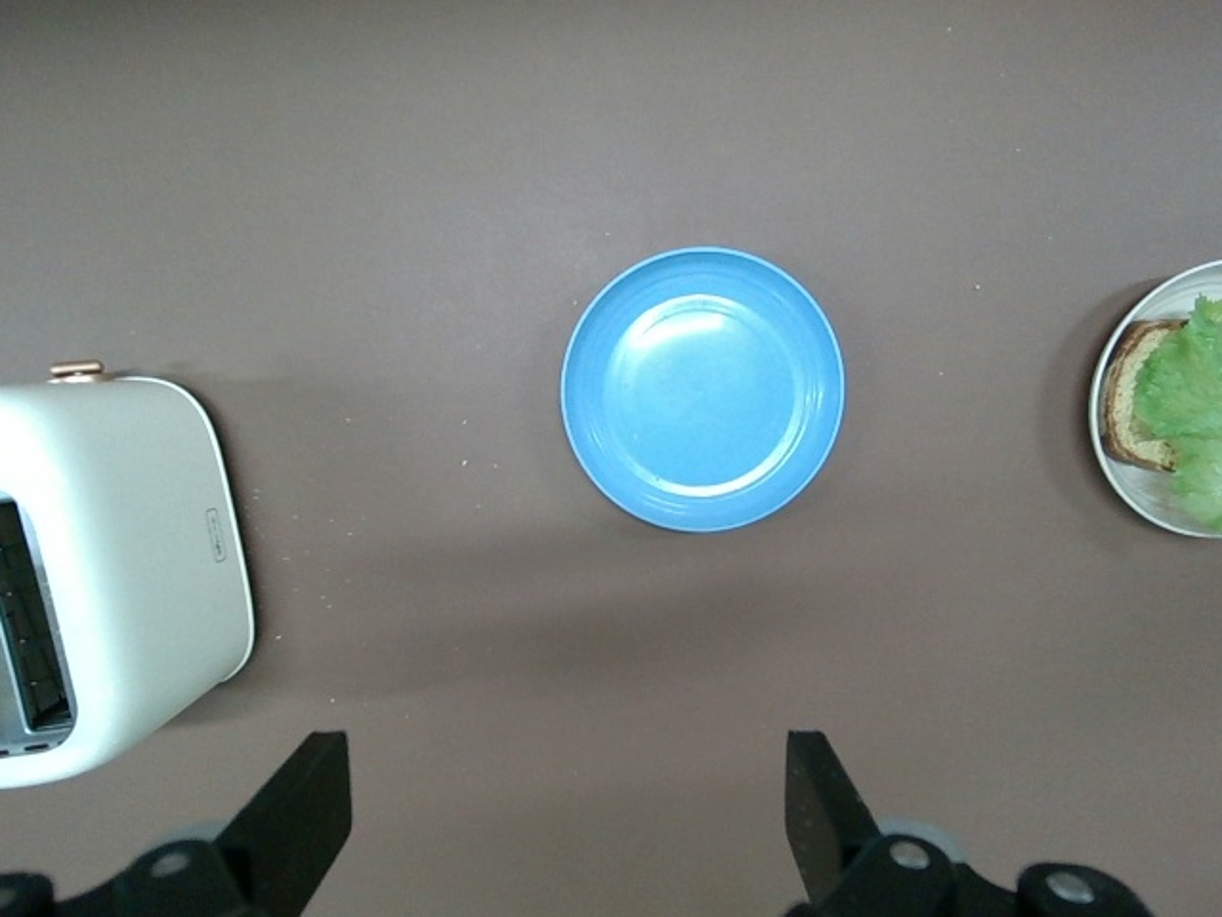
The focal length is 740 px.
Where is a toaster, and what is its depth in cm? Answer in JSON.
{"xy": [125, 587], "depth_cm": 41.4}
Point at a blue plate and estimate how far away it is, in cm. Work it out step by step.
Pixel: (701, 383)
Opposite edges: (702, 249), (702, 530)
Size in pixels = 530 - 249 = 281 px
Real size ≈ 19.8 cm
Depth = focal length · real size / size in pixels = 740 · 19.8 / 281 = 52.1 cm
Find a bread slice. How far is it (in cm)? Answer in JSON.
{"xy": [1127, 440], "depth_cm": 52.8}
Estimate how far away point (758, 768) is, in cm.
57.9
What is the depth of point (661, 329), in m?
0.527
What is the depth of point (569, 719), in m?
0.573
